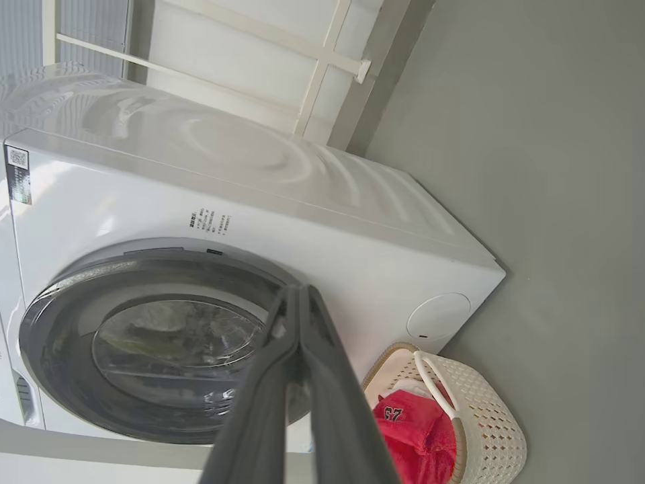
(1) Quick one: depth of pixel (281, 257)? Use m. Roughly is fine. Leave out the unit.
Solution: 0.42
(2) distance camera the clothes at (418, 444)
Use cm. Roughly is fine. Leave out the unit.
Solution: 45
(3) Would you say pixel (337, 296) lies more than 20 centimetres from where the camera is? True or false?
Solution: true
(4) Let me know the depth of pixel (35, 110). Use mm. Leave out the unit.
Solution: 376
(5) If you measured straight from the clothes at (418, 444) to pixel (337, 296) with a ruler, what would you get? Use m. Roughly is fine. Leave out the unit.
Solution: 0.22
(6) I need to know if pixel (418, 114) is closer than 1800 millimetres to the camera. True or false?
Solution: true
